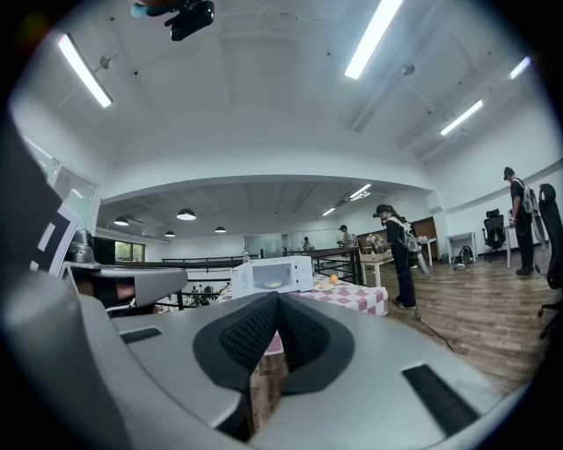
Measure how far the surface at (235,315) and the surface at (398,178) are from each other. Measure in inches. 143.6 inches
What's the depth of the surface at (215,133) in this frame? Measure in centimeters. 175.1 centimeters
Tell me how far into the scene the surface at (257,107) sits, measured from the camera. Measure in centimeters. 191.0 centimeters
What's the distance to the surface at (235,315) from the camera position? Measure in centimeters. 6.4 centimeters
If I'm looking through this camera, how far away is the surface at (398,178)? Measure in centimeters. 231.4 centimeters
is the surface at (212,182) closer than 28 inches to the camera no
